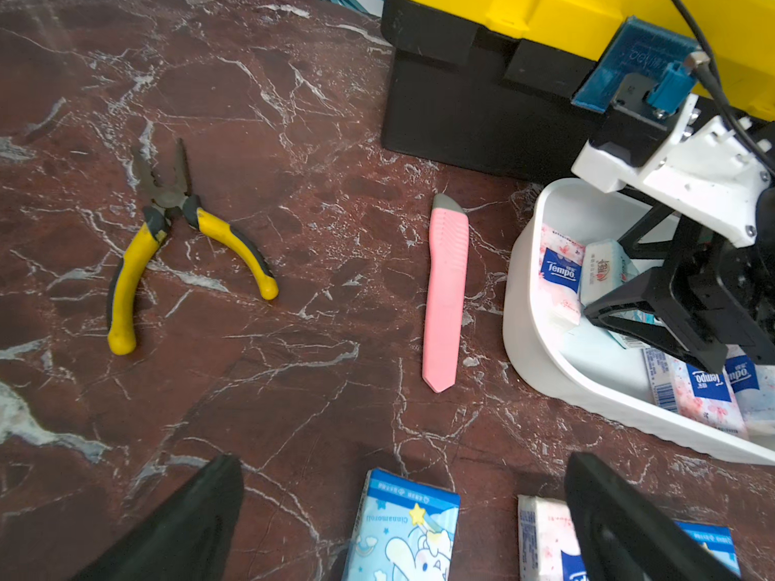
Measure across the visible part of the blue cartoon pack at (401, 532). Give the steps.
Actual size ≈ 5.4 cm
Edge pixels: (354, 523), (454, 543)
Size in the image = √((454 - 354)² + (543 - 523)²) = 102 px
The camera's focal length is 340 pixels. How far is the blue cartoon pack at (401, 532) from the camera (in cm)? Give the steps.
Depth = focal length · actual size / size in the image = 340 · 5.4 / 102 = 18.0 cm
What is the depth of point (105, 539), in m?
0.172
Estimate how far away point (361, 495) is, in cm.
20.6
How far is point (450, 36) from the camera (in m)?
0.224
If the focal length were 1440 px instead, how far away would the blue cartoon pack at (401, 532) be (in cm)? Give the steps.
Depth = focal length · actual size / size in the image = 1440 · 5.4 / 102 = 76.2 cm
